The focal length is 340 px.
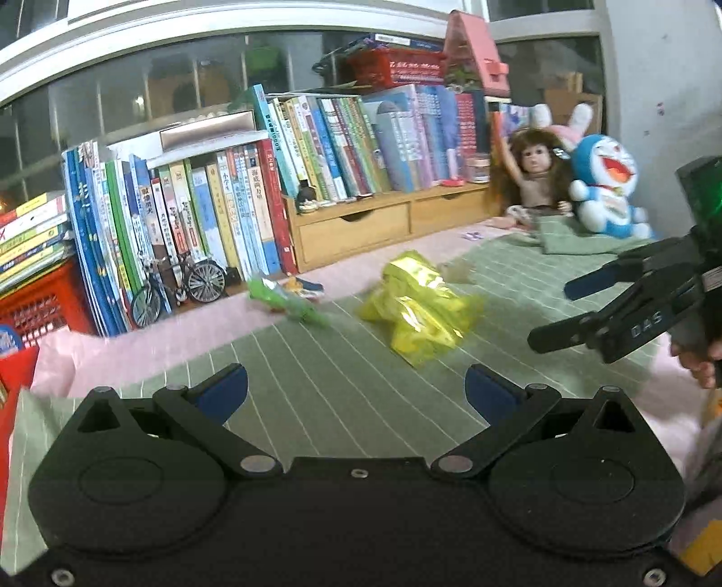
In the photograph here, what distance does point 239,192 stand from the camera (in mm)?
521

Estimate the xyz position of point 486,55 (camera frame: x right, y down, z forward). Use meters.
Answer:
(0.325, -0.588, 0.674)

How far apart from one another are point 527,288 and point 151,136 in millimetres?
652

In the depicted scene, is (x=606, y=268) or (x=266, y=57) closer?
(x=606, y=268)

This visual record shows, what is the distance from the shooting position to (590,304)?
0.378 meters

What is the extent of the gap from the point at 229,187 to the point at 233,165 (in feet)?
0.123

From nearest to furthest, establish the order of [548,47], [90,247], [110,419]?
[110,419], [90,247], [548,47]

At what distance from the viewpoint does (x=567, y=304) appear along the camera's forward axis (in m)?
0.388

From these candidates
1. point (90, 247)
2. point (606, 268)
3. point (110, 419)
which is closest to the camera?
point (110, 419)

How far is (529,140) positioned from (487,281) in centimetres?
40.0

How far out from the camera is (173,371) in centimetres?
34.3

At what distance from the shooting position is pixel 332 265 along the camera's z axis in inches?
22.83

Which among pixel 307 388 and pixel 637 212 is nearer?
pixel 307 388

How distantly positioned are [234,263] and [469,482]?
0.566 meters

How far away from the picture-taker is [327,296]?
480 mm

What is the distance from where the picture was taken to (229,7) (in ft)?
1.662

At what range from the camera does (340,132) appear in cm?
61.2

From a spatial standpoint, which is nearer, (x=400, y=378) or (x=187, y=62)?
(x=400, y=378)

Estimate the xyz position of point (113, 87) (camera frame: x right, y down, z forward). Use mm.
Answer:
(-546, -444, 509)

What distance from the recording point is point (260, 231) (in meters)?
0.563

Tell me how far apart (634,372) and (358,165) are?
1.938 ft

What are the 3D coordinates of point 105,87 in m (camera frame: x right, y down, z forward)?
(-0.561, -0.444, 0.498)

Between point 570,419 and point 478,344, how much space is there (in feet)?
0.917
